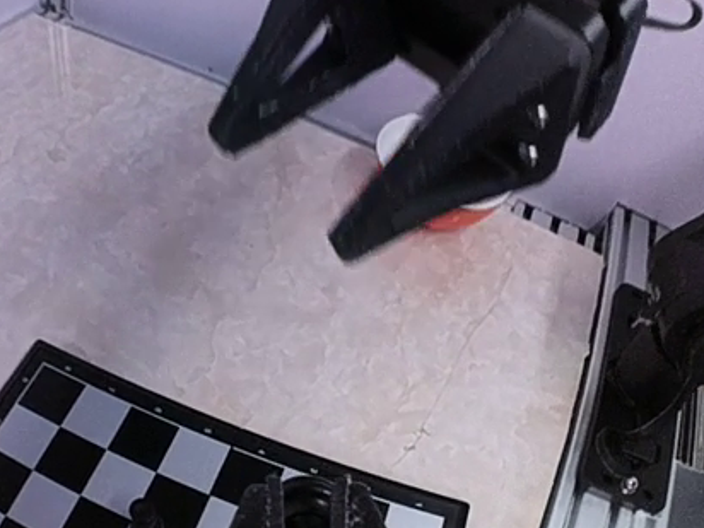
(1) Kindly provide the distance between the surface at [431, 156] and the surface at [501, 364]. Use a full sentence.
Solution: A string stretched from the surface at [431, 156] to the surface at [501, 364] would measure 31.5 centimetres.
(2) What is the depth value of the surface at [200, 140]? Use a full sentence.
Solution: The surface at [200, 140] has a depth from the camera of 52.1 centimetres.
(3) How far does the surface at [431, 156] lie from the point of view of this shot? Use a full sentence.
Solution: In this image, the depth of the surface at [431, 156] is roughly 13.9 centimetres.
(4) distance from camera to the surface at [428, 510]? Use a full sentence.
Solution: Relative to the camera, the surface at [428, 510] sits at a depth of 32.8 centimetres.
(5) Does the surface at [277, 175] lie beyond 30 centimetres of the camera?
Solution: yes
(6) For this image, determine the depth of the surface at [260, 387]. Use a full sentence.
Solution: The surface at [260, 387] has a depth from the camera of 37.8 centimetres.
